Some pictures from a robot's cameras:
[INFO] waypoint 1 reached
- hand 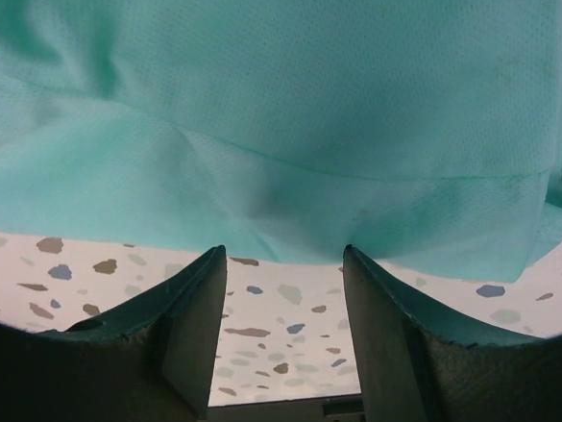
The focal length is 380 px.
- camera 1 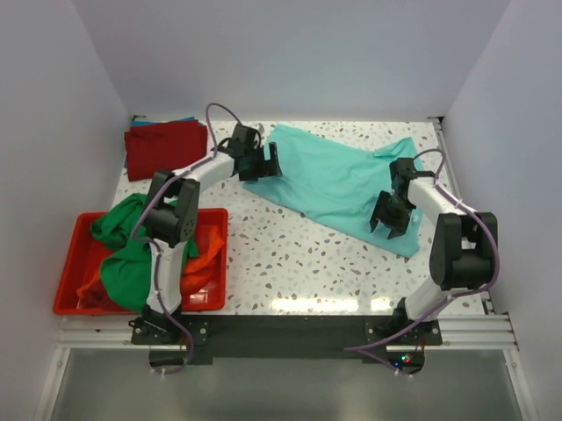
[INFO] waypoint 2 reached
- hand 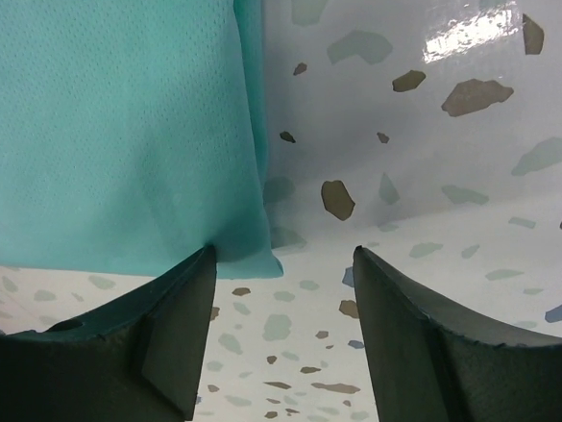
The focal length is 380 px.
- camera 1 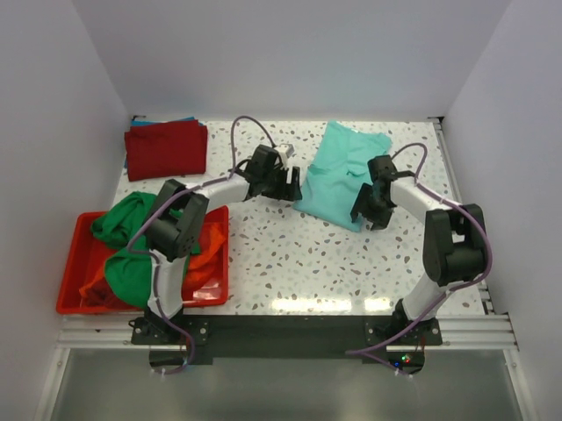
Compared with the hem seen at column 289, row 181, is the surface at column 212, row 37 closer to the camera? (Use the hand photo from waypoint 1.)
Yes

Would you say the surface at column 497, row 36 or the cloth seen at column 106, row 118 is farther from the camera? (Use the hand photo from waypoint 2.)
cloth seen at column 106, row 118

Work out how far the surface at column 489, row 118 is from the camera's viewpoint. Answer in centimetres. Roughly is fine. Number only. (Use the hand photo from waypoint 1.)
12

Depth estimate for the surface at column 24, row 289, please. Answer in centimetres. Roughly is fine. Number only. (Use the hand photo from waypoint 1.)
24

